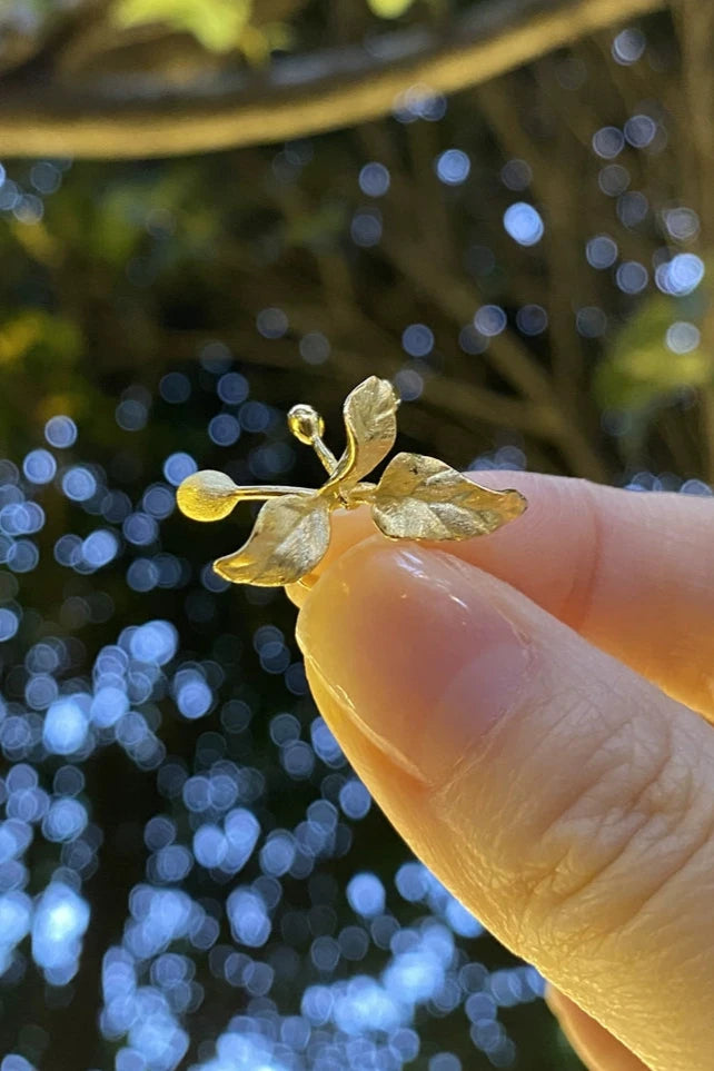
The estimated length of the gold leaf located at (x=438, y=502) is 1 centimeter.
